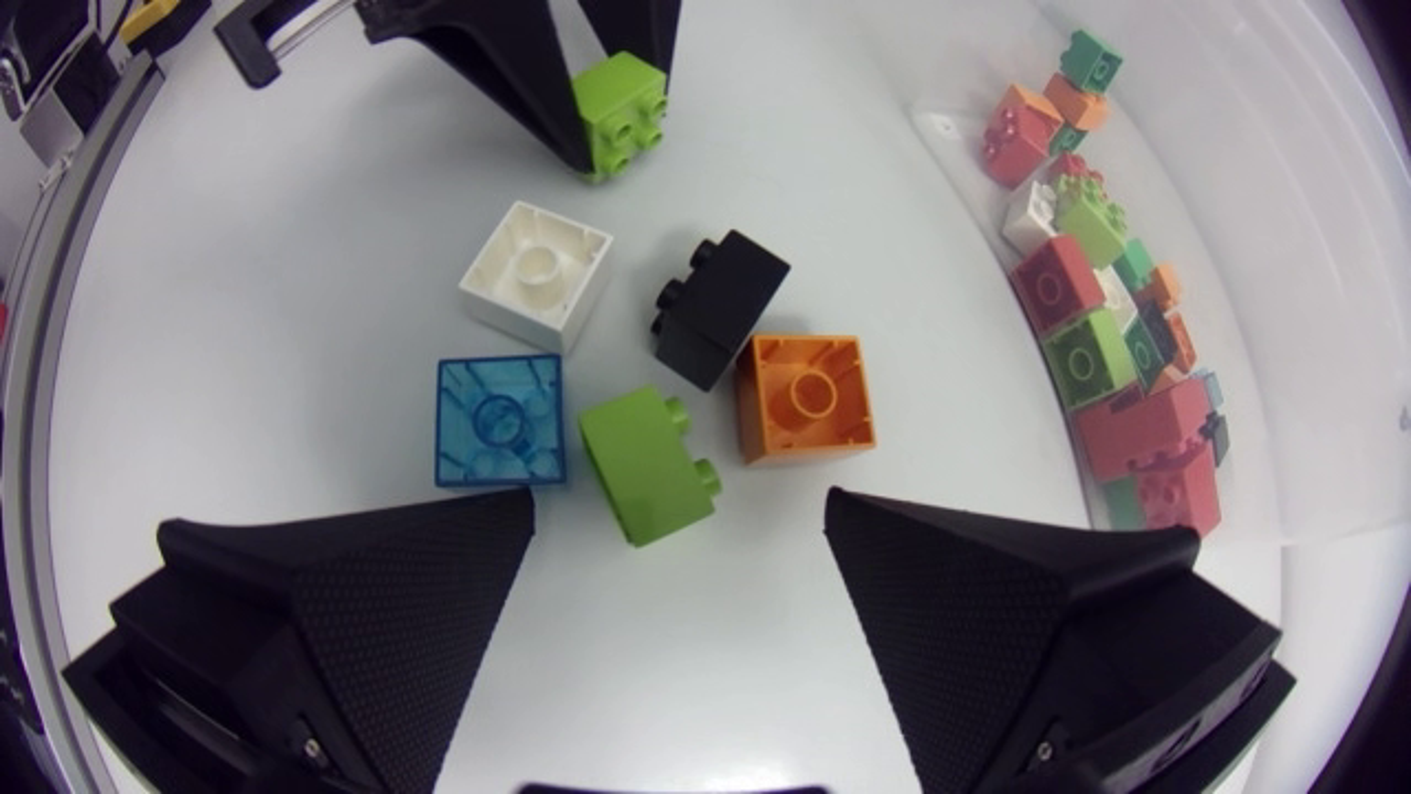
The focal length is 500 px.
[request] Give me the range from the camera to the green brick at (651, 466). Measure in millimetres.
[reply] 106mm from the camera.
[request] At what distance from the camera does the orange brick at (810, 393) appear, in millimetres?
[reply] Close to 135mm.
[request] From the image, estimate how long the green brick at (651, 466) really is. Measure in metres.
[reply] Around 0.031m, longest side.
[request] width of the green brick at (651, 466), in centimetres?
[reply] Roughly 2.0cm.
